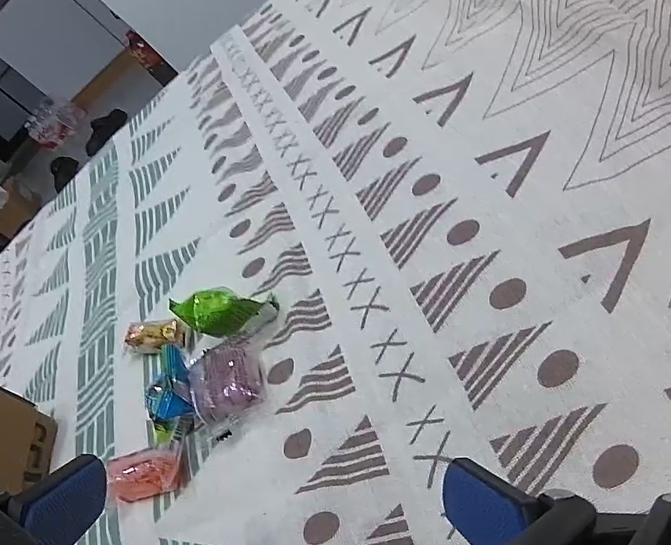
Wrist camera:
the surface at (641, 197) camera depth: 215 millimeters
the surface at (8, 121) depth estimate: 2947 millimeters
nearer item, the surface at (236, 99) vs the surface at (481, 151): the surface at (481, 151)
